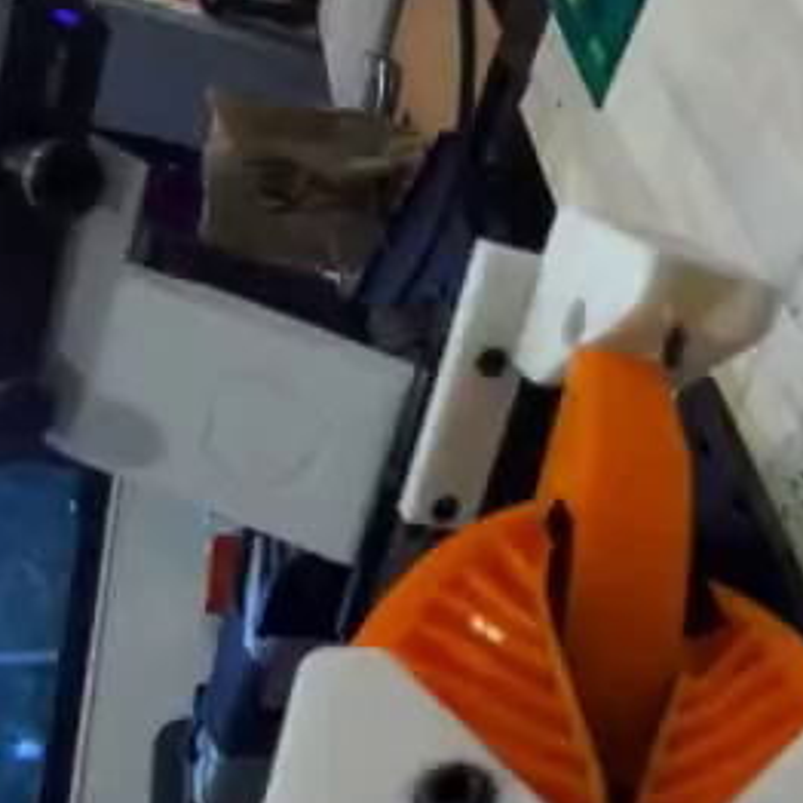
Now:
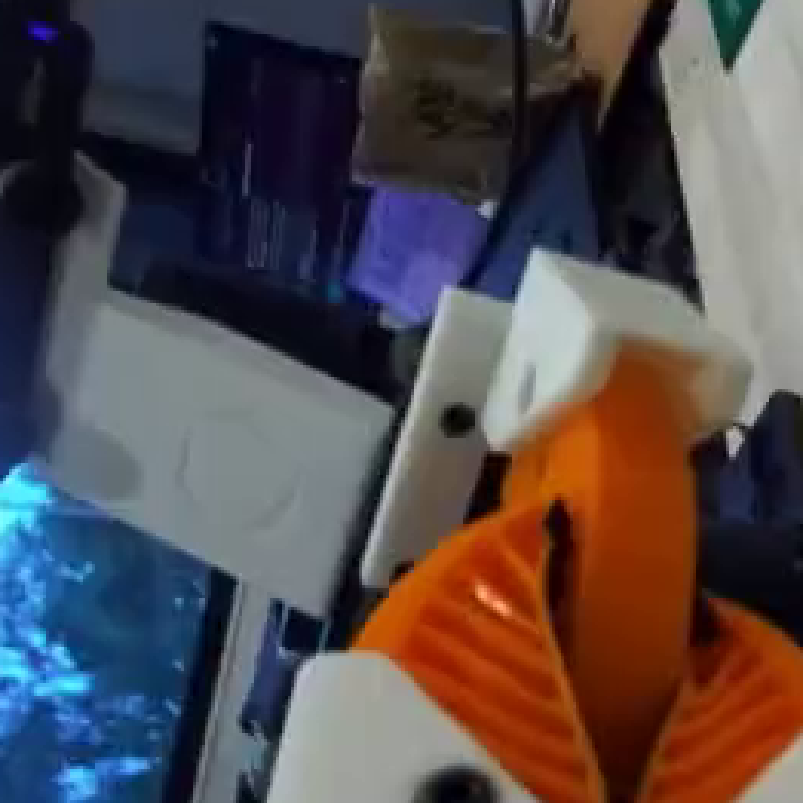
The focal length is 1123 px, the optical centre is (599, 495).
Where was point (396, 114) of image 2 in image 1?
[240, 189]
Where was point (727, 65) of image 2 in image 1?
[597, 102]
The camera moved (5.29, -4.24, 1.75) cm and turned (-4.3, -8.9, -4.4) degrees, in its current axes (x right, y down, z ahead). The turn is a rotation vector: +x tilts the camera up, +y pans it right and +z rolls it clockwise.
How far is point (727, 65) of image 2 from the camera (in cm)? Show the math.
In image 1: (597, 102)
Lens distortion: small
Corrected for the turn = (597, 102) rotated by (4.3, 8.9, 4.4) degrees = (810, 6)
Parallax in x = 810 - 727 = 83 px
Pixels from centre = 810 - 599 = 211 px
Depth = (focal length * move right - pixels from centre * move ahead) / parallax = (1123 * 5.29 - 211 * 1.75) / 83 = (5940.67 - 369.25) / 83 = 5571.42 / 83 = 67.1 cm
